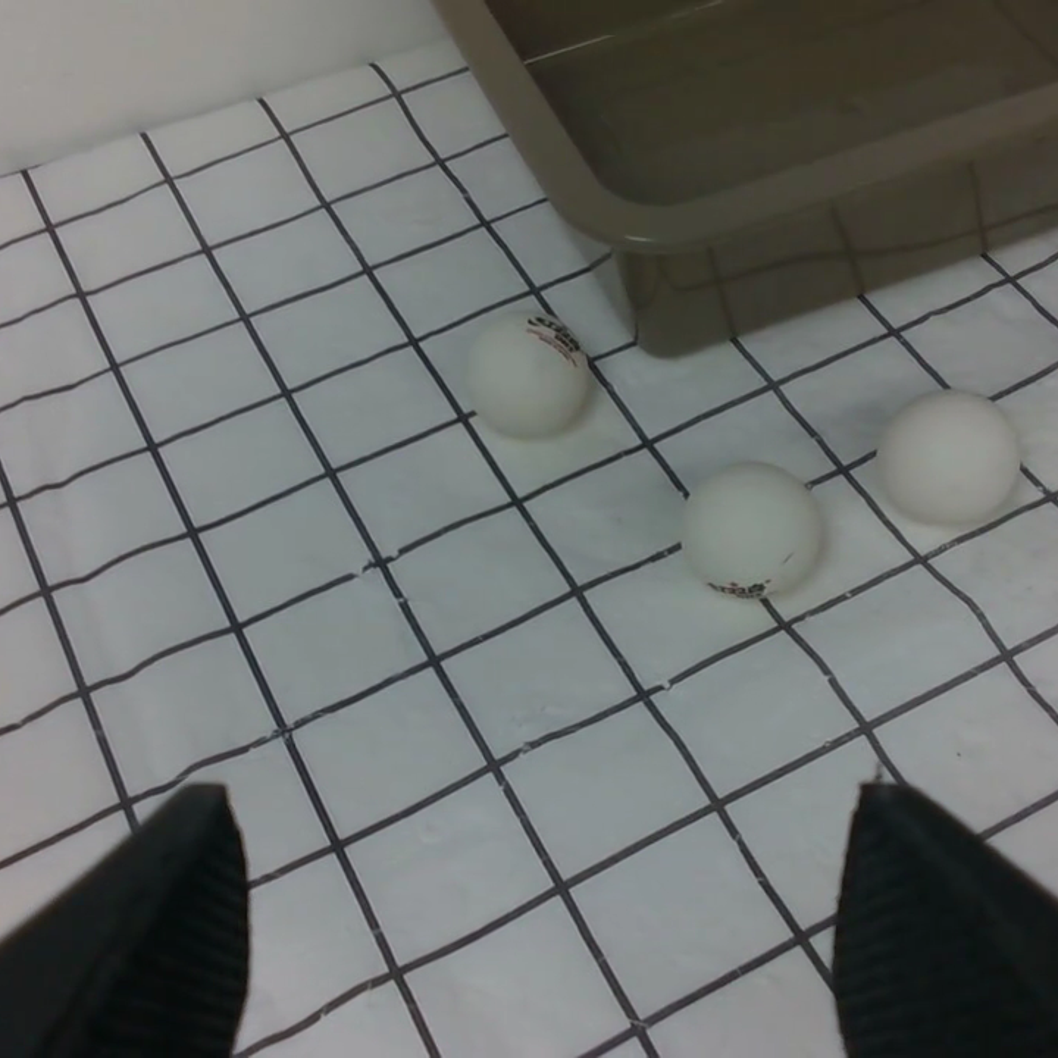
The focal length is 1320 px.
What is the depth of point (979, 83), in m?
0.516
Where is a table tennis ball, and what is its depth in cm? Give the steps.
Position in the image: (751, 512)
Edges: (684, 530), (825, 530)
Apparent size = 825 − 684 = 141 px
True size ≈ 4.1 cm
Distance = focal length × true size ÷ apparent size = 1320 × 4.1 ÷ 141 = 38.4 cm
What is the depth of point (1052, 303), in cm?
45.7
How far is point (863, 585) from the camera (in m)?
0.399
